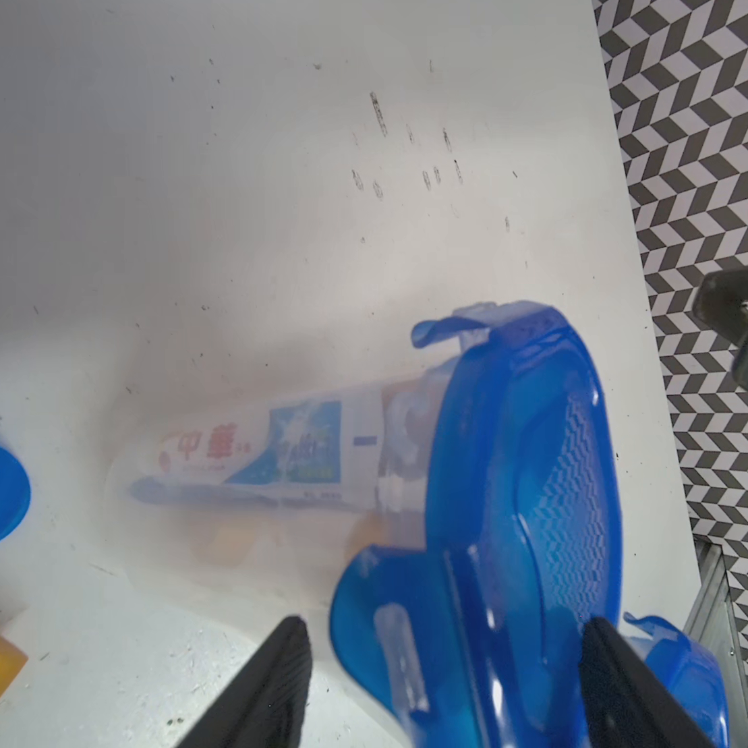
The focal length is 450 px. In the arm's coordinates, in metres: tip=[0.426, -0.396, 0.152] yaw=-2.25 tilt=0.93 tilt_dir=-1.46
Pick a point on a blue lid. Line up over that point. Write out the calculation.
Blue lid: pixel (696, 673)
Spot straight below the gripper: (338, 590)
Offset right in the image ~ 0.107 m
Offset up in the image ~ -0.035 m
Image right, in the arm's axes = (cos(yaw), sin(yaw)) = (cos(-2.25), sin(-2.25)) = (-0.628, -0.778)
Image up, in the arm's axes = (-sin(yaw), cos(yaw)) = (0.778, -0.628)
Move = offset right * image right + offset up * image up = 0.107 * (-0.628, -0.778) + (-0.035) * (0.778, -0.628) = (-0.094, -0.061) m
New position = tip + move = (0.426, -0.396) + (-0.094, -0.061) = (0.332, -0.457) m
Distance to move = sqrt((-0.094)**2 + (-0.061)**2) = 0.112 m
Lined up already (within 0.02 m)? 0.112 >= 0.02, so no
